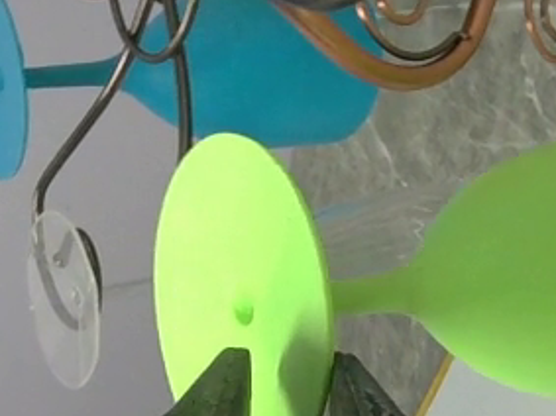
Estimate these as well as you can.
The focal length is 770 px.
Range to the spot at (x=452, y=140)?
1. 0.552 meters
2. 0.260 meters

1. 0.552 meters

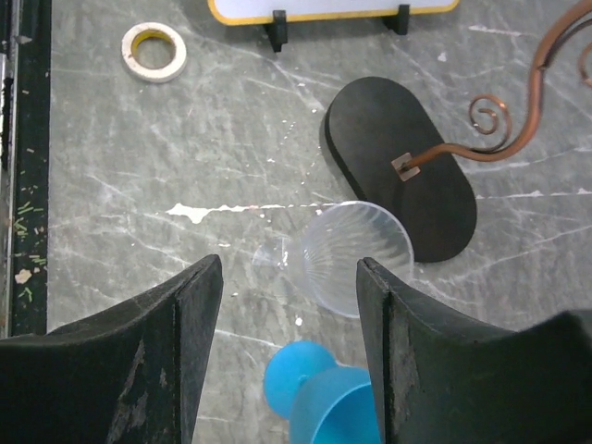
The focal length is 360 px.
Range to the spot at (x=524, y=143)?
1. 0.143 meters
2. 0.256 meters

2. 0.256 meters

